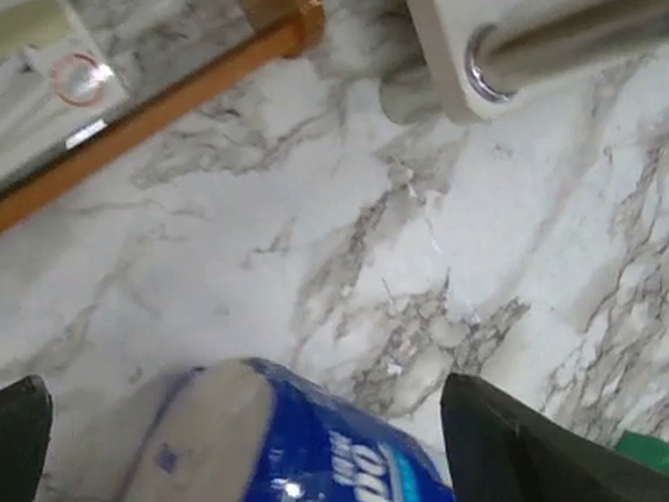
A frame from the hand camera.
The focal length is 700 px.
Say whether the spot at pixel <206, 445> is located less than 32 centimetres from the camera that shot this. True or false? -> True.
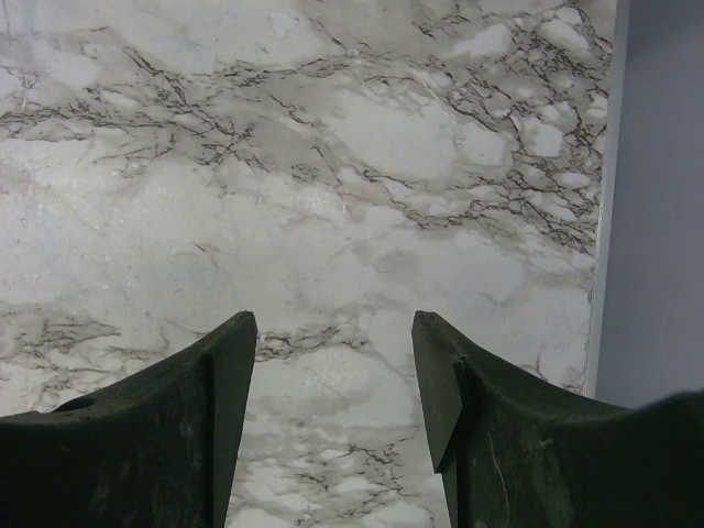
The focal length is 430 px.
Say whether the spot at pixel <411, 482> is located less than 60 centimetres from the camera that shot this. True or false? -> True.
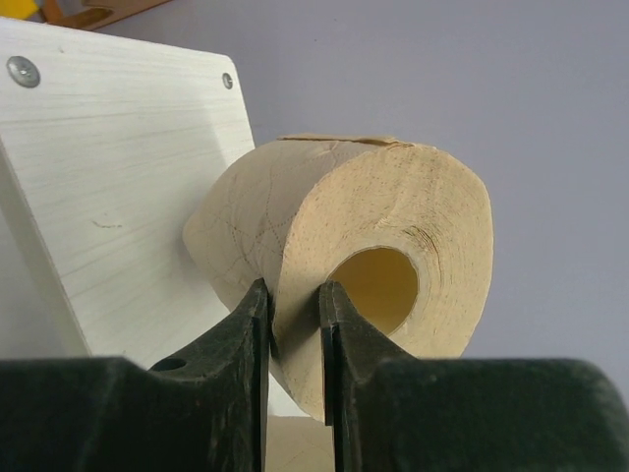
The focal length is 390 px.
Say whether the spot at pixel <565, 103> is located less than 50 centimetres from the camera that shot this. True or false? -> True.
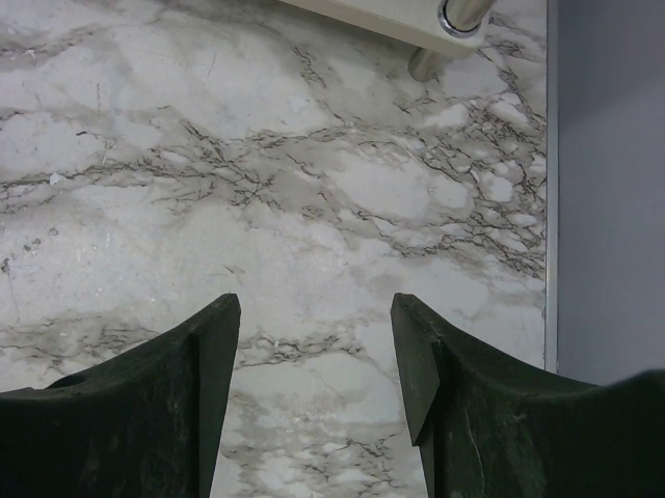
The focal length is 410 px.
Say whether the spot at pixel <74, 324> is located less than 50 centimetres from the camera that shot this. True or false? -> True.
